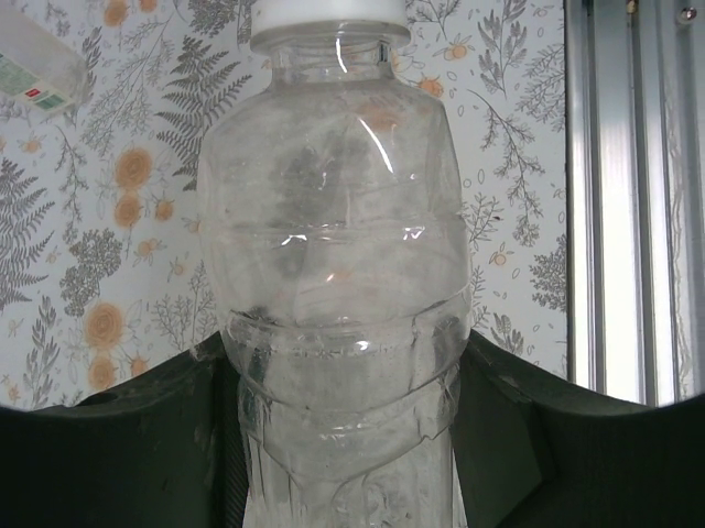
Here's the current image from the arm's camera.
Input: I'd like the distance from the camera to the bottle seen at (332, 276). Measure in cm. Format: JSON
Output: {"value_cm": 7.5}
Input: Give me the side offset to the bottle seen at (332, 276), measured from the fingertips. Measure in cm. Format: JSON Use signs: + is right.
Output: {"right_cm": -0.4}
